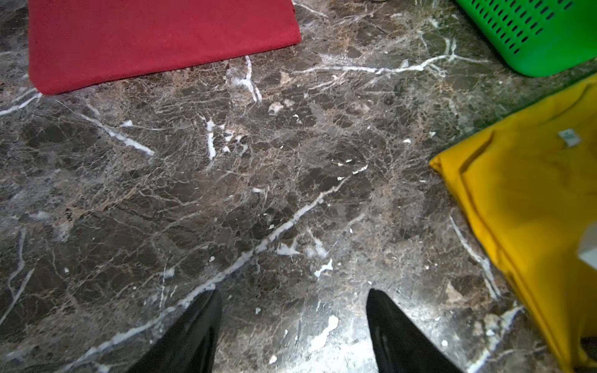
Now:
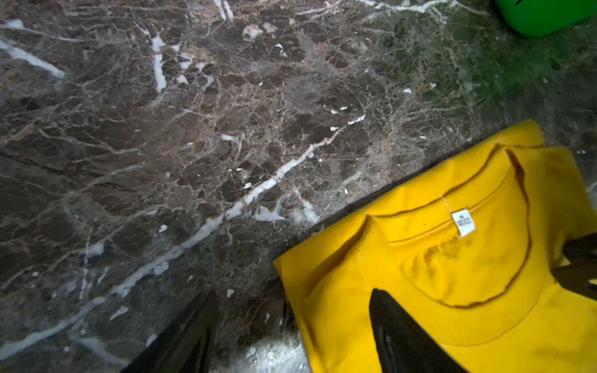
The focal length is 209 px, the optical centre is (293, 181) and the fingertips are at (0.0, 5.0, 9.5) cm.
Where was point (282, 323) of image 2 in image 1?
[297, 338]
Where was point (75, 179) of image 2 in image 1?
[158, 224]
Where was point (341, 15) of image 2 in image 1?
[346, 84]
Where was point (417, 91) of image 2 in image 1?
[416, 140]
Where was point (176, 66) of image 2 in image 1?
[222, 140]
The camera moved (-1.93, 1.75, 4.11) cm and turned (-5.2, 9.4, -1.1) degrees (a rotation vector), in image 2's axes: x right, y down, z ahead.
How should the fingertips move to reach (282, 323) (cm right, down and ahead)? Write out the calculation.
Same point in image 1: (297, 338)
Lens distortion: small
With the camera's turn undone = (297, 338) rotated by (5.2, -9.4, 1.1) degrees = (261, 311)
Disparity in x = 261 - 282 = -21 px
Pixels from centre = 261 - 293 = -32 px
Depth = (focal length * move right - pixels from centre * move ahead) / disparity = (209 * (-1.93) - (-32) * 4.11) / (-21) = (-403.37 - (-131.52)) / (-21) = -271.85 / (-21) = 12.9 cm
Right of the camera: about -0.7 cm
Down from the camera: about 8.2 cm
Offset = (right, down, depth) - fingertips = (-0.7, 8.2, 12.9) - (0.0, 5.0, 9.5) = (-0.7, 3.2, 3.4) cm
If I closed now, would that point be between the fingertips? no
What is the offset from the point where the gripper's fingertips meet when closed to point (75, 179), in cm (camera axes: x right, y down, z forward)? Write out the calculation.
Same point in image 1: (158, 224)
Lens distortion: small
With the camera's turn undone = (158, 224) rotated by (5.2, -9.4, 1.1) degrees = (105, 206)
Disparity in x = 105 - 75 = 30 px
Pixels from centre = 105 - 293 = -188 px
Depth = (focal length * move right - pixels from centre * move ahead) / disparity = (209 * (-1.93) - (-188) * 4.11) / 30 = (-403.37 - (-772.68)) / 30 = 369.31 / 30 = 12.3 cm
Right of the camera = (x - centre x) * depth / focal length = (75 - 293) * 12.3 / 209 = -12.8 cm
Down from the camera = (y - centre y) * depth / focal length = (179 - 181) * 12.3 / 209 = -0.1 cm
Offset = (right, down, depth) - fingertips = (-12.8, -0.1, 12.3) - (0.0, 5.0, 9.5) = (-12.8, -5.1, 2.8) cm
If I closed now, would that point be between the fingertips? no
